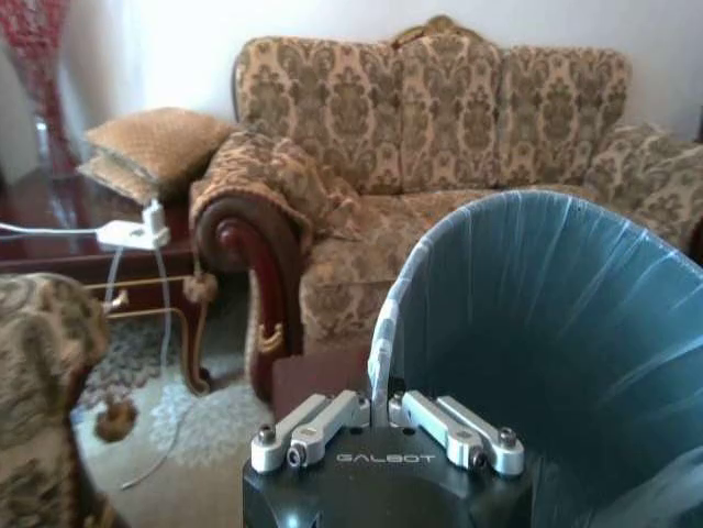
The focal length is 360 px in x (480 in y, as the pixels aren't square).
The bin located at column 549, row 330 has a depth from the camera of 0.9 ft.
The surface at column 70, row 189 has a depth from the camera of 4.9 ft.
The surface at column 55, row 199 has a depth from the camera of 4.6 ft.
